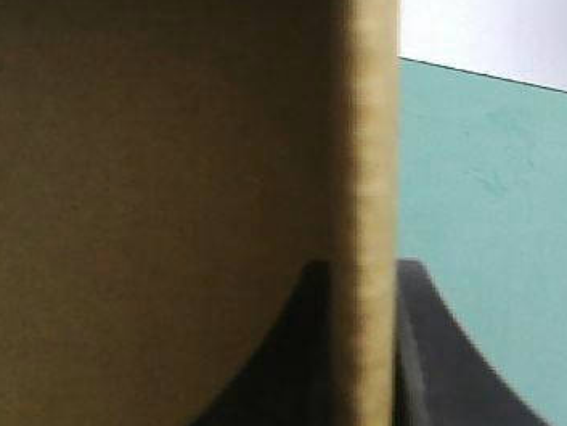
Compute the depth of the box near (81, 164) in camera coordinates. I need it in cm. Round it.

18 cm

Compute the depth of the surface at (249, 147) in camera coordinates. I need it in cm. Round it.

17 cm

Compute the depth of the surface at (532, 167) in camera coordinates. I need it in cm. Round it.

57 cm

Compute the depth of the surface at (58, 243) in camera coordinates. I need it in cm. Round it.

18 cm

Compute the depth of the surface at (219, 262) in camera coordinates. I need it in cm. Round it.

18 cm

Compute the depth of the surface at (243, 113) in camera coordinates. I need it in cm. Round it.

17 cm

